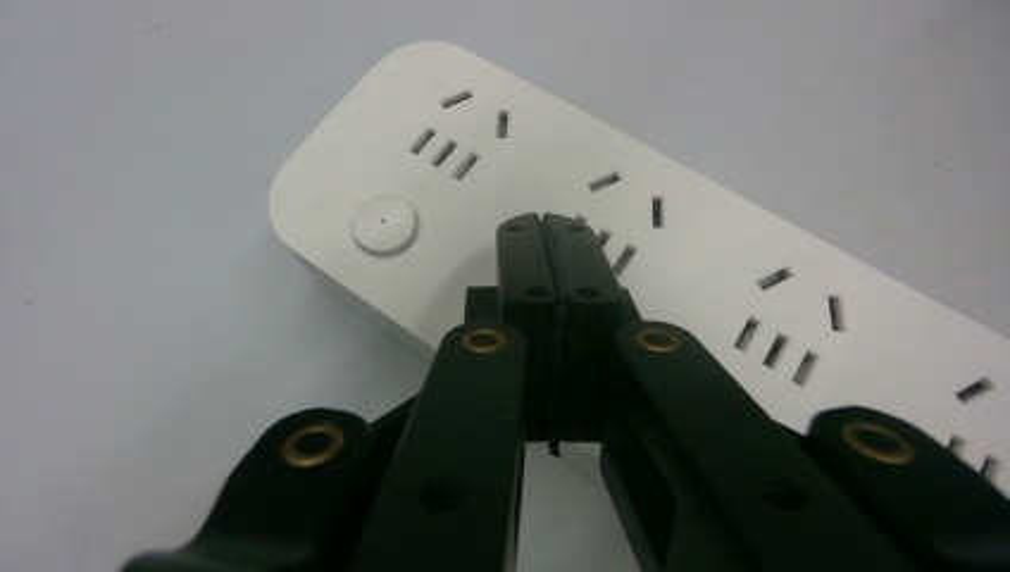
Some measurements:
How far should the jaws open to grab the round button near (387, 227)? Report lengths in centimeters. Looks like 1.5 cm.
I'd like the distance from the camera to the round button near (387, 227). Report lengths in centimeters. Around 11.4 cm.
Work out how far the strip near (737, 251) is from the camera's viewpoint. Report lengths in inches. Its depth is about 4.4 in.
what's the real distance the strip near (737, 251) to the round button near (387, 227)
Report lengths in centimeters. My estimate is 7.6 cm.
